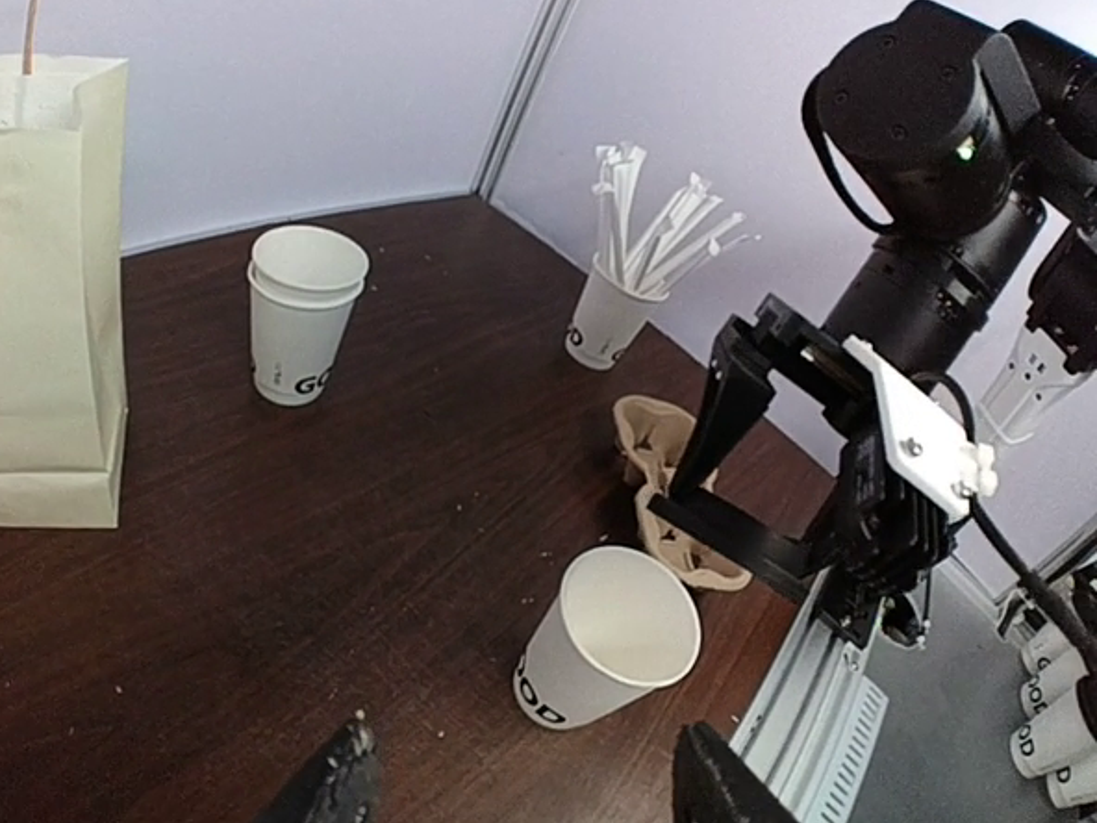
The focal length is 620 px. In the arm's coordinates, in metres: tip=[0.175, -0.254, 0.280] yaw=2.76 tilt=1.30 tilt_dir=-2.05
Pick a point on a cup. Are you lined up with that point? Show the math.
Cup: pixel (617, 638)
Spot straight below the gripper: below the image
Gap right in the image ≈ 0.137 m
Gap up in the image ≈ 0.164 m
Image right, in the arm's axes = (cos(yaw), sin(yaw)) = (cos(2.76), sin(2.76)) = (-0.928, 0.372)
Image up, in the arm's axes = (-sin(yaw), cos(yaw)) = (-0.372, -0.928)
Move = gap right × image right + gap up × image up = 0.137 × (-0.928, 0.372) + 0.164 × (-0.372, -0.928) = (-0.188, -0.101) m
Goal = tip + move = (0.175, -0.254) + (-0.188, -0.101) = (-0.013, -0.355) m
Length of the move = √((-0.188)² + (-0.101)²) = 0.213 m
Lined up (within 0.02 m)? 0.213 ≥ 0.02, so no
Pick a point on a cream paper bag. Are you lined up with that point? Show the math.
Cream paper bag: pixel (15, 184)
Spot straight below the gripper: below the image
Gap right in the image ≈ -0.219 m
Gap up in the image ≈ 0.167 m
Image right, in the arm's axes = (cos(yaw), sin(yaw)) = (cos(2.76), sin(2.76)) = (-0.928, 0.372)
Image up, in the arm's axes = (-sin(yaw), cos(yaw)) = (-0.372, -0.928)
Move = gap right × image right + gap up × image up = -0.219 × (-0.928, 0.372) + 0.167 × (-0.372, -0.928) = (0.141, -0.236) m
Goal = tip + move = (0.175, -0.254) + (0.141, -0.236) = (0.316, -0.490) m
Length of the move = √(0.141² + (-0.236)²) = 0.275 m
Lined up (within 0.02 m)? 0.275 ≥ 0.02, so no
